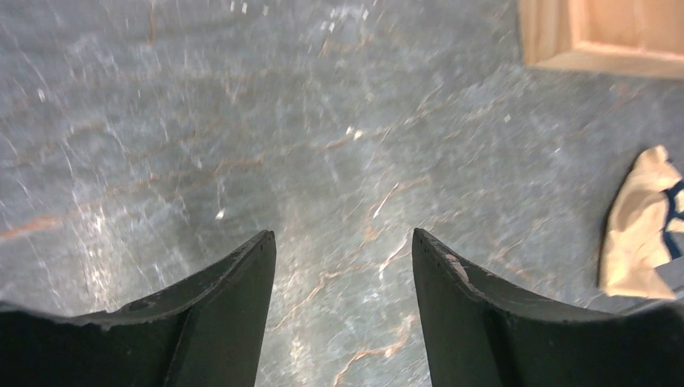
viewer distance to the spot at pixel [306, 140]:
23.7 centimeters
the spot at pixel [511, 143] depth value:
32.8 centimeters
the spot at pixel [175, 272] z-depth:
20.0 centimeters
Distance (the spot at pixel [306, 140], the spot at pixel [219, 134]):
5.6 centimeters
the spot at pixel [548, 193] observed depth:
35.1 centimeters
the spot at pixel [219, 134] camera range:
21.2 centimeters
